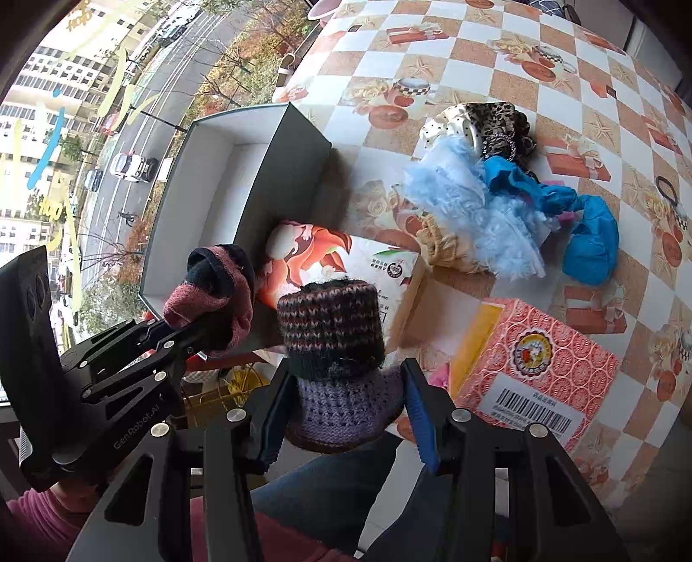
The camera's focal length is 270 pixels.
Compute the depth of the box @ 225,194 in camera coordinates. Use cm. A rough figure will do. Roughly 37 cm.
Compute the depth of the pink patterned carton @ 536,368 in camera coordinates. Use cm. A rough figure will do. Roughly 10 cm.
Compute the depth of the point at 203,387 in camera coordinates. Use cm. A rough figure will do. Roughly 93 cm.
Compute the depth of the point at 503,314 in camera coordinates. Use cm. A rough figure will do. Roughly 12 cm.
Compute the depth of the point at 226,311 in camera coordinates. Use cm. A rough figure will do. Roughly 16 cm.
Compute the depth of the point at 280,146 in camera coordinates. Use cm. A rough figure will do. Roughly 23 cm.
